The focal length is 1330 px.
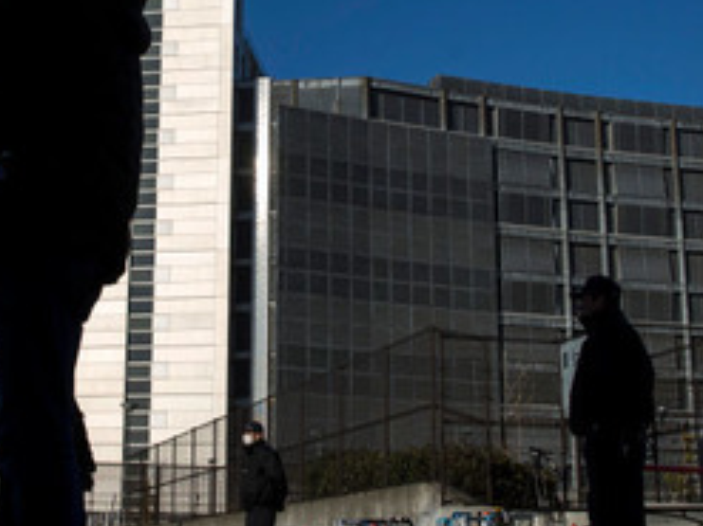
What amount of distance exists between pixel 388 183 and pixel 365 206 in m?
2.26

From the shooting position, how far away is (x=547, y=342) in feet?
58.9

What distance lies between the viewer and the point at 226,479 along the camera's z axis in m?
27.7

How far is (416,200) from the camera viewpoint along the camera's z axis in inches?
3123

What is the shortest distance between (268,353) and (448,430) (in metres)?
60.2

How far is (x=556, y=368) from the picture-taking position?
1870 cm

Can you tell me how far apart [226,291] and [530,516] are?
6610 centimetres

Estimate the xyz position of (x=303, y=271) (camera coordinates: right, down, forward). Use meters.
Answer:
(-2.72, 0.46, 76.18)

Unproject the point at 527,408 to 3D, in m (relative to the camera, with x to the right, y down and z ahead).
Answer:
(2.70, 2.20, 20.26)

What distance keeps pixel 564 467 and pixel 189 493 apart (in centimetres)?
1564

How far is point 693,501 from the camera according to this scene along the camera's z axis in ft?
54.6

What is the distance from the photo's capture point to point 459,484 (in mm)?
17189

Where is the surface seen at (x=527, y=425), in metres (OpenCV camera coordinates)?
(2.42, 2.21, 18.19)

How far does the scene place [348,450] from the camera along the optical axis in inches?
814

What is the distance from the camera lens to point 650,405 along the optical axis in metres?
7.54

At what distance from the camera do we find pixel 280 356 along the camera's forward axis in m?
75.3
